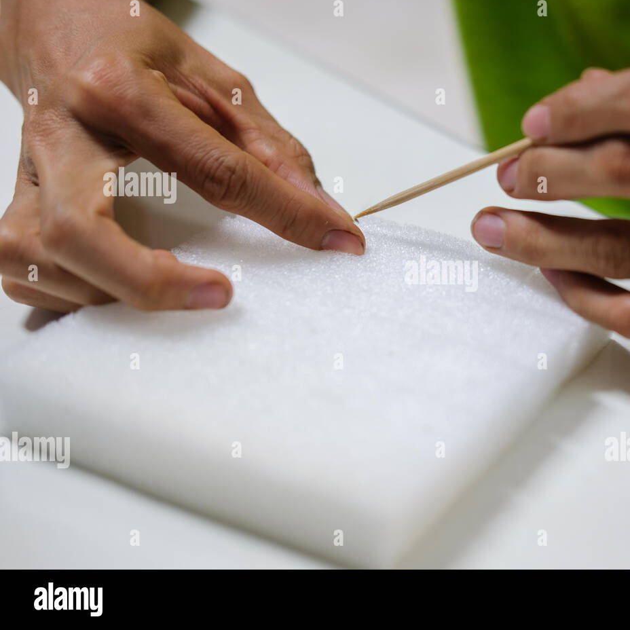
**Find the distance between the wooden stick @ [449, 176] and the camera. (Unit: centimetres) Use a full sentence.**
The wooden stick @ [449, 176] lies at roughly 32.4 centimetres from the camera.

